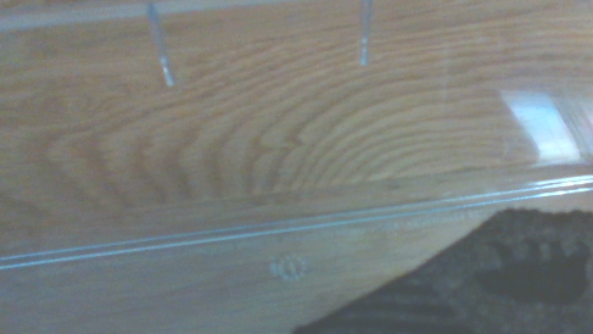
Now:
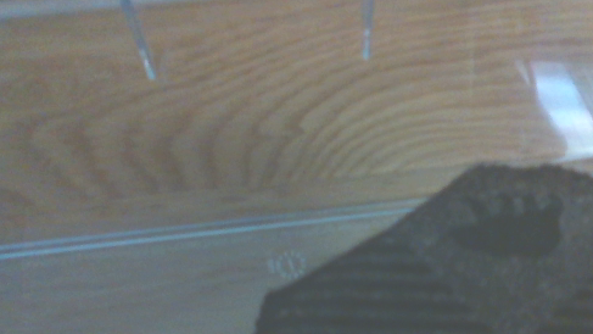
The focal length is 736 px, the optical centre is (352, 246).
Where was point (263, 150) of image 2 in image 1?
[265, 161]
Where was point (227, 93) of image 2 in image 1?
[230, 108]
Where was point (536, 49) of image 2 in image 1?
[516, 64]
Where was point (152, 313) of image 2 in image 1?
[165, 314]
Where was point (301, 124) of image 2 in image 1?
[300, 137]
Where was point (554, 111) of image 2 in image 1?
[534, 121]
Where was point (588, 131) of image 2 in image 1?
[564, 139]
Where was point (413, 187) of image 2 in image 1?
[405, 193]
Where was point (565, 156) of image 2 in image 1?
[544, 162]
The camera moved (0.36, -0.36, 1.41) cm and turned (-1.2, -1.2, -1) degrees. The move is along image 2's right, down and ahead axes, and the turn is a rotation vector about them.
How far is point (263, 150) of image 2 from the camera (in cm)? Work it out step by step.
Match in image 1: (265, 161)
Lens distortion: small
With the camera's turn undone = (265, 161) rotated by (1.2, 1.2, 1) degrees = (282, 144)
Parallax in x = 282 − 263 = 19 px
Pixels from centre = 282 − 352 = -70 px
Depth = (focal length × move right − pixels from centre × move ahead) / parallax = (736 × 0.36 − (-70) × 1.41) / 19 = (264.96 − (-98.7)) / 19 = 363.66 / 19 = 19.1 cm
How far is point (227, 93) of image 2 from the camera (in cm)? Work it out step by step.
Match in image 1: (230, 108)
Lens distortion: small
With the camera's turn undone = (230, 108) rotated by (1.2, 1.2, 1) degrees = (248, 90)
Parallax in x = 248 − 227 = 21 px
Pixels from centre = 248 − 352 = -104 px
Depth = (focal length × move right − pixels from centre × move ahead) / parallax = (736 × 0.36 − (-104) × 1.41) / 21 = (264.96 − (-146.64)) / 21 = 411.6 / 21 = 19.6 cm
